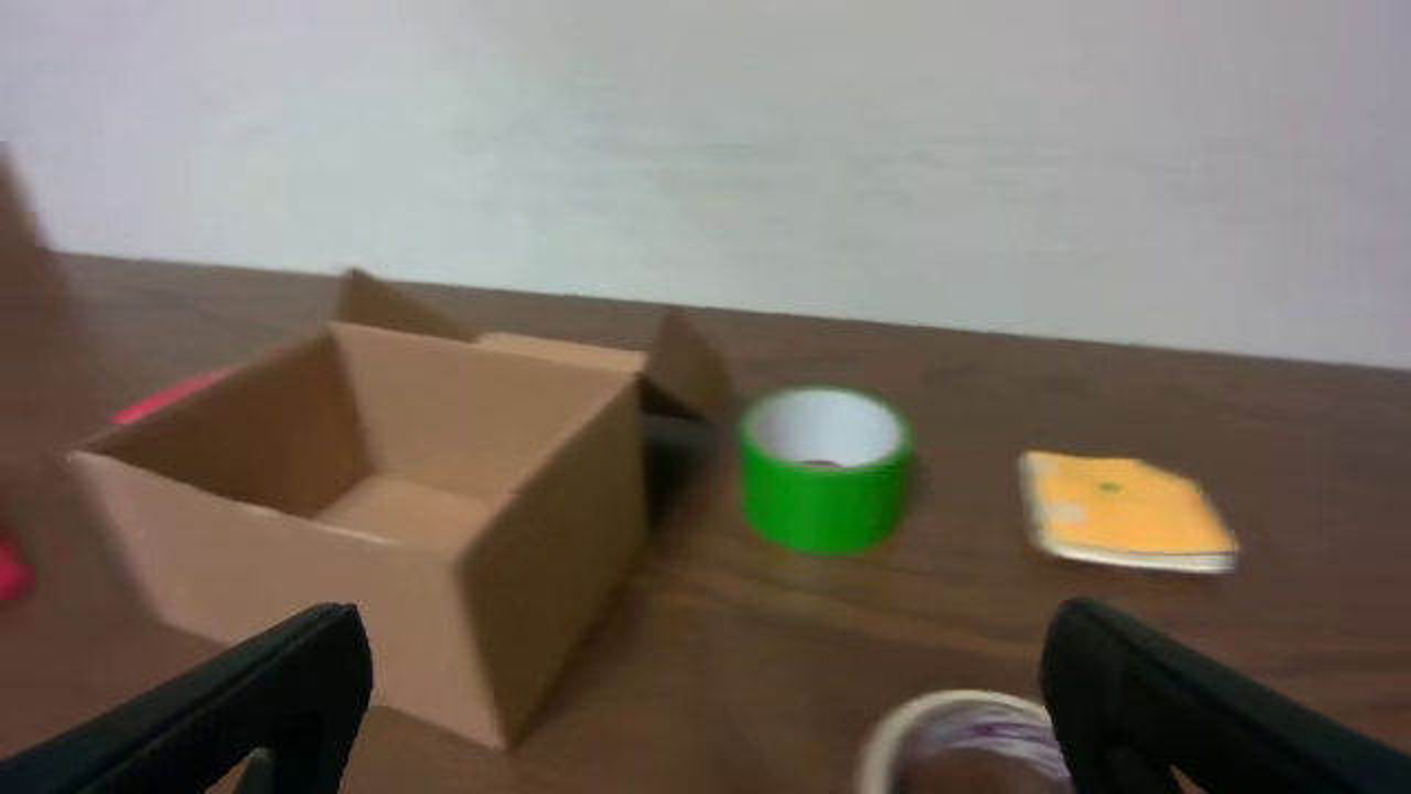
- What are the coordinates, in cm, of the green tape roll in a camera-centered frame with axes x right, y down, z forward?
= (7.4, 2.6, 41.9)
